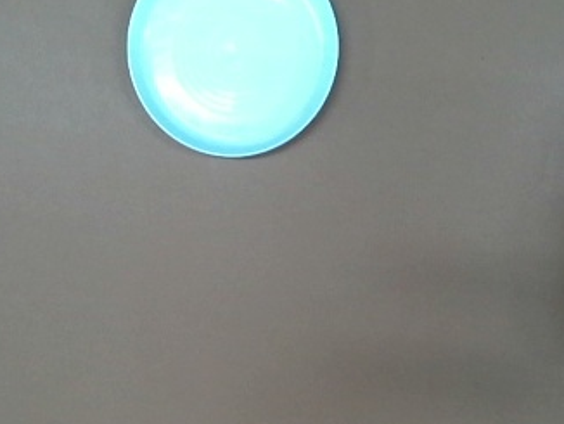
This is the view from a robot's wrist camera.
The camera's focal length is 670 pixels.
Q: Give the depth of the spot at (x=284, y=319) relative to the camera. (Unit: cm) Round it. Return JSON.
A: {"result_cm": 63}
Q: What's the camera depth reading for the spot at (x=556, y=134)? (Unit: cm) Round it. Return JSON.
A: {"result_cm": 62}
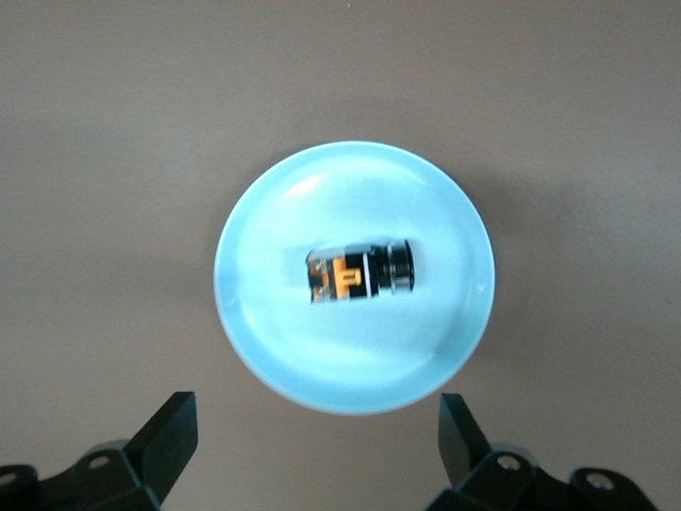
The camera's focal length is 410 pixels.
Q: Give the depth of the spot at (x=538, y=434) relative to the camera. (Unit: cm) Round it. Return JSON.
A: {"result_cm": 31}
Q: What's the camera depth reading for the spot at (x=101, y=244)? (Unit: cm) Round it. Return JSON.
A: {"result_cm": 30}
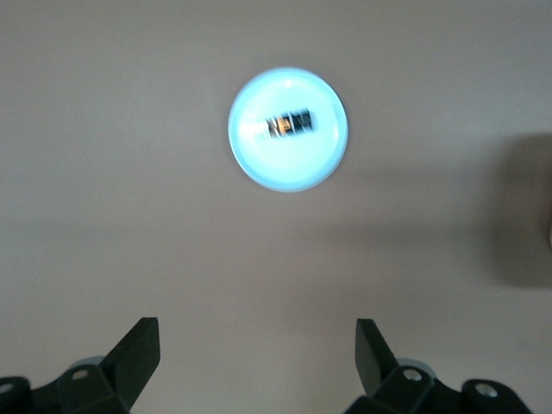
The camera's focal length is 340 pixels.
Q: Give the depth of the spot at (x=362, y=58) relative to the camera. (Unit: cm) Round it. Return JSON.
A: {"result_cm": 52}
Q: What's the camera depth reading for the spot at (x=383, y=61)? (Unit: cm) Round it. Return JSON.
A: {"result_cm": 51}
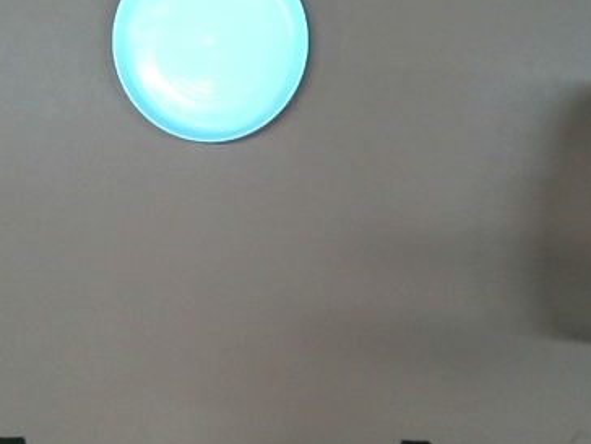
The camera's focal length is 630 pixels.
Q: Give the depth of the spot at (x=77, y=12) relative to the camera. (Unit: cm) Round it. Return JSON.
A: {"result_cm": 60}
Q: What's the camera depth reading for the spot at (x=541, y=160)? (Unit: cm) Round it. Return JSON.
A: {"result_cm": 64}
